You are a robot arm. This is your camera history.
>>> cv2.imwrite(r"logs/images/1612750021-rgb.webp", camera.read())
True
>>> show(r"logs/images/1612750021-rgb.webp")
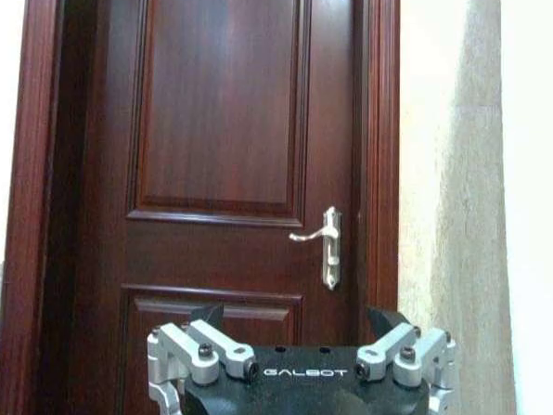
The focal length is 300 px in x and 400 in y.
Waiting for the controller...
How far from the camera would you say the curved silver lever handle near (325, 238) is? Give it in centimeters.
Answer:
72.7 cm
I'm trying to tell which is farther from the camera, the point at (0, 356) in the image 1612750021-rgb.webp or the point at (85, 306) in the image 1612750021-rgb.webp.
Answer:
the point at (85, 306) in the image 1612750021-rgb.webp
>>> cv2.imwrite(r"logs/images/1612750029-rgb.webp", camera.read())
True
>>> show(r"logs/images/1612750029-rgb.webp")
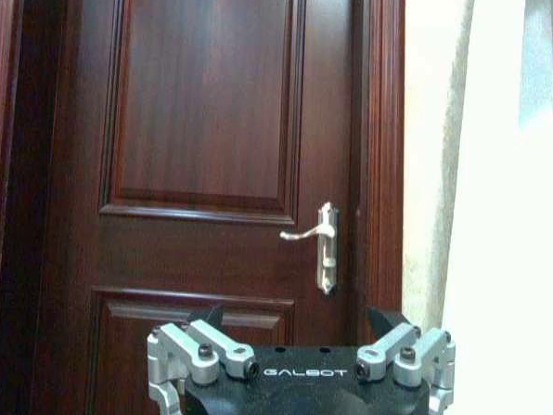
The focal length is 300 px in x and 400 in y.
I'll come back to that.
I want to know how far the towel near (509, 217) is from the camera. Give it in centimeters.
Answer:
56.3 cm
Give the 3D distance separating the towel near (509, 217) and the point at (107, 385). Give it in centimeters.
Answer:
84.9 cm
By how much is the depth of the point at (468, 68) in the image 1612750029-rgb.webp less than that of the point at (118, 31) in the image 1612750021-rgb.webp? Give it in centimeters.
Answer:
18.8 cm
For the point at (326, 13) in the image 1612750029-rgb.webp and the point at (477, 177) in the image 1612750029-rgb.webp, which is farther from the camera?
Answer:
the point at (326, 13) in the image 1612750029-rgb.webp
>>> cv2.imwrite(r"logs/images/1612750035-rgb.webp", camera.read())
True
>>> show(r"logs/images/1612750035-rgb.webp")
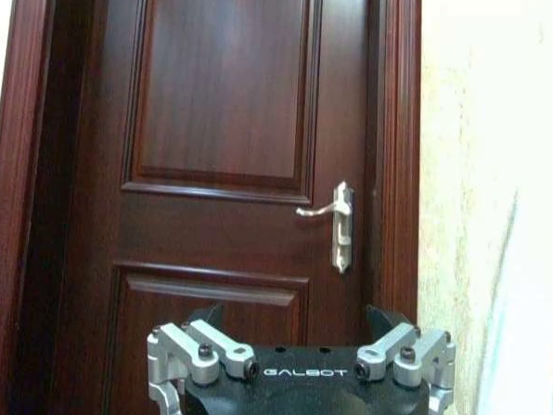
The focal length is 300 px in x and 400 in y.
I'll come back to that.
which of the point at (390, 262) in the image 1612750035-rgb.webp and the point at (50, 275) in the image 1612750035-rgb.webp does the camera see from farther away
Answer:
the point at (50, 275) in the image 1612750035-rgb.webp
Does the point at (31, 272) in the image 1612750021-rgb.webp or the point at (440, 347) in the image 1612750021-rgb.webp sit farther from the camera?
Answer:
the point at (31, 272) in the image 1612750021-rgb.webp
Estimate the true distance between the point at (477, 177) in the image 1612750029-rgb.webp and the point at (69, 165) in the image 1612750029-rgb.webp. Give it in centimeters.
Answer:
85.2 cm
